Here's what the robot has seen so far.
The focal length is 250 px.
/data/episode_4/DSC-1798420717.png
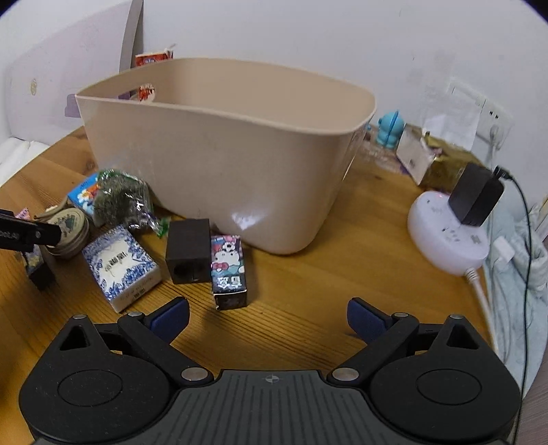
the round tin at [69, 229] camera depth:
18cm
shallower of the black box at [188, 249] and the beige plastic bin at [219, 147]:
The beige plastic bin
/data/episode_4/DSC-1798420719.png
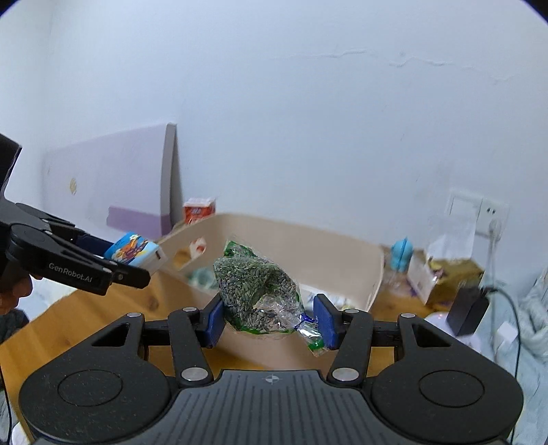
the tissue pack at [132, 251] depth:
22cm
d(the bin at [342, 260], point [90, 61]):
138cm
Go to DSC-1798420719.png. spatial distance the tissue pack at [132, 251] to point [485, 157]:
68cm
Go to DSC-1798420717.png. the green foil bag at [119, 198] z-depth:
19cm
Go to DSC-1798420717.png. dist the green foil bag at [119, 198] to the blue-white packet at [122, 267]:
7cm
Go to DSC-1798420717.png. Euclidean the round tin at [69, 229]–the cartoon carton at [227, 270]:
16cm
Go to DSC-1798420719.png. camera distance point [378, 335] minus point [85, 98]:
-78cm
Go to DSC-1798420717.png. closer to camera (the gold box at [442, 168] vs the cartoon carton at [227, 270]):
The cartoon carton
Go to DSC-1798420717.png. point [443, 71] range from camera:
34cm
